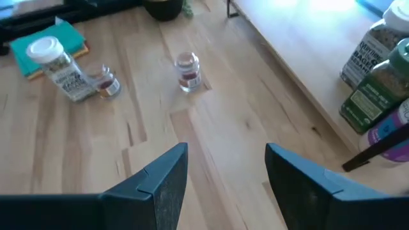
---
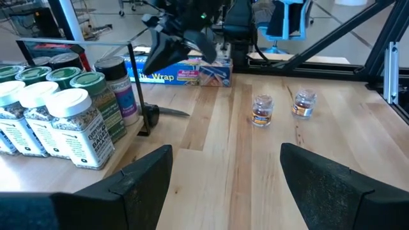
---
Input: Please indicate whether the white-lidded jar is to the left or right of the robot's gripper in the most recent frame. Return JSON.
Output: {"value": "left"}
